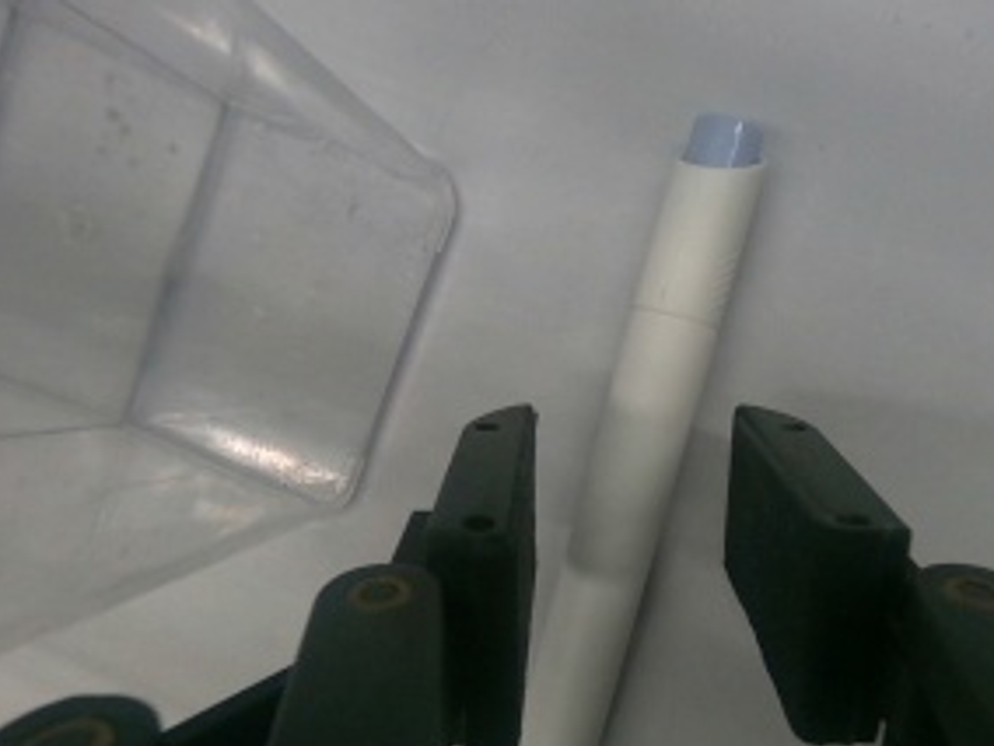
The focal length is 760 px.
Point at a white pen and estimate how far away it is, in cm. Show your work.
Location: (670, 351)
Endpoints: (587, 471), (671, 495)
Span in the image = √((671 − 587)² + (495 − 471)²) = 87 px
True span ≈ 1.3 cm
Depth = focal length × true span ÷ span in the image = 760 × 1.3 ÷ 87 = 11.4 cm
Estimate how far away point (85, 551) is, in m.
0.132
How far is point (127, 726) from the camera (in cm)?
5.0
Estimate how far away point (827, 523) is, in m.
0.068
